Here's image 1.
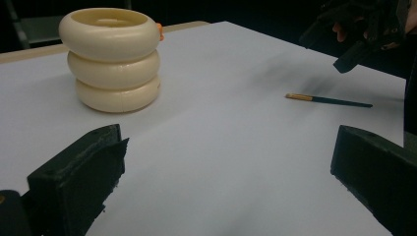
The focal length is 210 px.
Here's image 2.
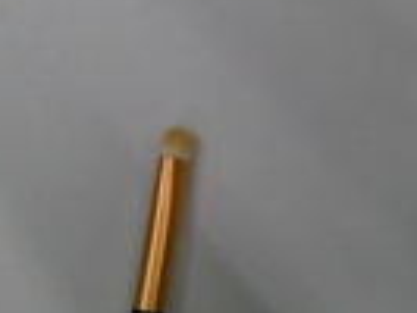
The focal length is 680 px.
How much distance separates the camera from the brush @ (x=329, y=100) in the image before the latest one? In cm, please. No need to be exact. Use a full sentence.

The camera sees the brush @ (x=329, y=100) in the image before the latest one at a depth of 36 centimetres.

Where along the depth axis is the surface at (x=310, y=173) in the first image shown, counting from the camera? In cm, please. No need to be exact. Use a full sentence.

The surface at (x=310, y=173) in the first image shown is at a depth of 23 centimetres.

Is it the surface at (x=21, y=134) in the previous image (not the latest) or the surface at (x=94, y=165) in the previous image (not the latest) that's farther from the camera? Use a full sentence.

Ranking the surface at (x=21, y=134) in the previous image (not the latest) and the surface at (x=94, y=165) in the previous image (not the latest) by depth, the farther comes out as the surface at (x=21, y=134) in the previous image (not the latest).

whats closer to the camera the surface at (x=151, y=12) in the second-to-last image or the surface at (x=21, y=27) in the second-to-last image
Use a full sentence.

Of the surface at (x=21, y=27) in the second-to-last image and the surface at (x=151, y=12) in the second-to-last image, the one nearer the lens is the surface at (x=21, y=27) in the second-to-last image.

